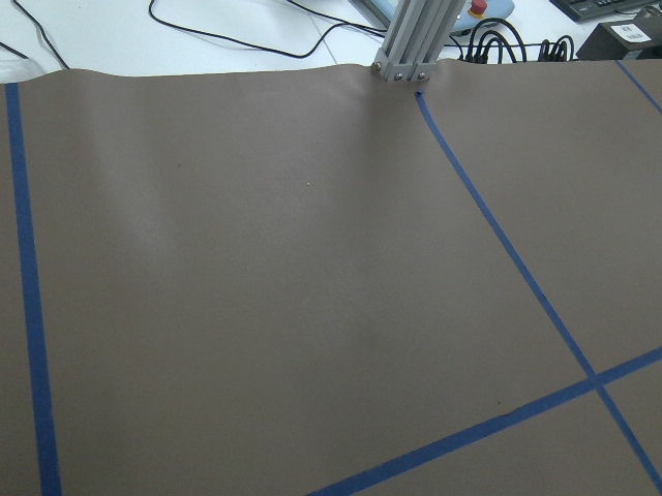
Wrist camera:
Which one's nearer, the point at (481,100) or the point at (303,231)?
The point at (303,231)
Need the farther of the point at (400,423) and the aluminium post at (409,40) from the camera.
The aluminium post at (409,40)
What is the distance between the camera and the point at (363,85) in cm?
~54cm
